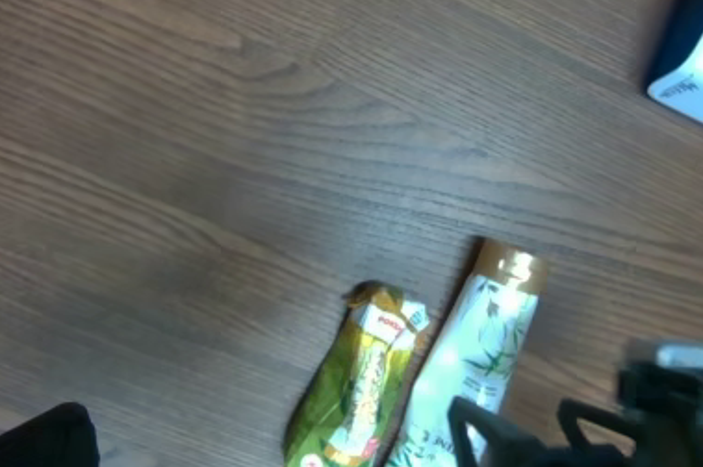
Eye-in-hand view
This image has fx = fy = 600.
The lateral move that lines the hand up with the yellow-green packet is 37 mm to the left.
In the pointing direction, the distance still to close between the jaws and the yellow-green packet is 218 mm.
